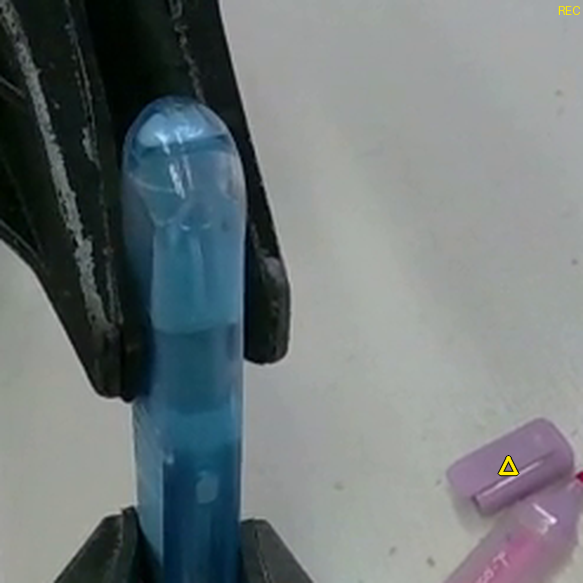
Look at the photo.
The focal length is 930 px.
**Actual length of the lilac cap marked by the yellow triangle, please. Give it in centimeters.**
4.4 cm.

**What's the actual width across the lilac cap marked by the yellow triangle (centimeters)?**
2.3 cm.

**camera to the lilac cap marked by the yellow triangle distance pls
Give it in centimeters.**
34.1 cm.

